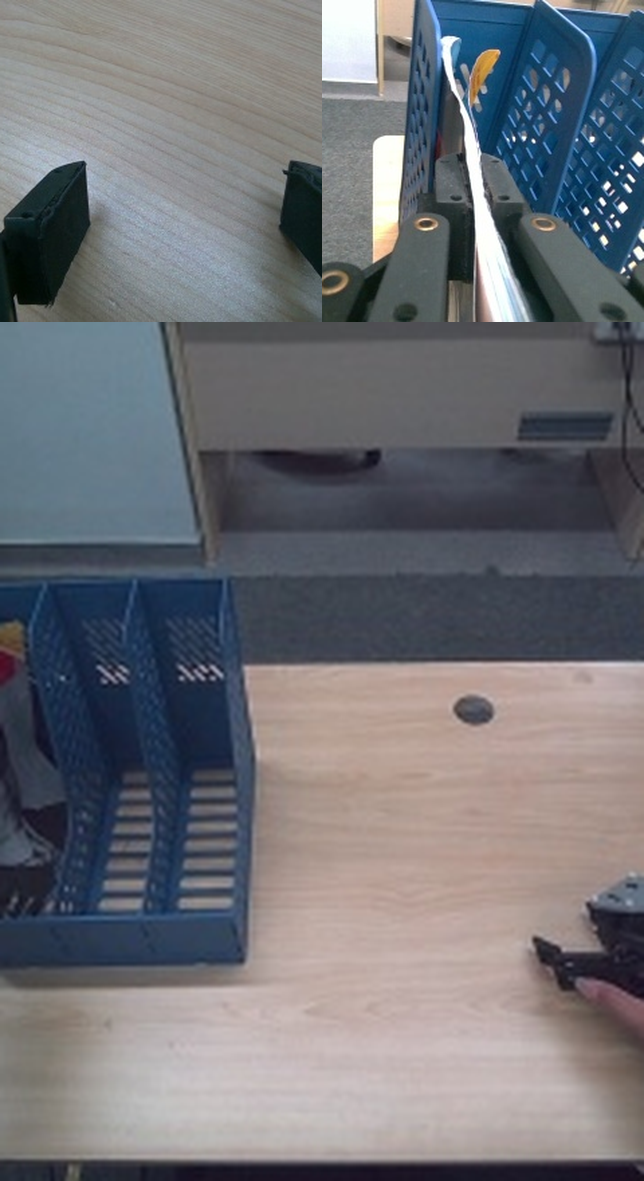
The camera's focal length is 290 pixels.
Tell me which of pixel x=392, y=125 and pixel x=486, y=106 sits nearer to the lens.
pixel x=486, y=106
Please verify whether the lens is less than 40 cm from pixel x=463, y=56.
Yes.
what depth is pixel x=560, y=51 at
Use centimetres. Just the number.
19
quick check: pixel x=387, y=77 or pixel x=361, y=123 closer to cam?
pixel x=361, y=123
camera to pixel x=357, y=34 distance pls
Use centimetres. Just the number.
132
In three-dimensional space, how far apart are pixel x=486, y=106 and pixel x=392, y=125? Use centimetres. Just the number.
124
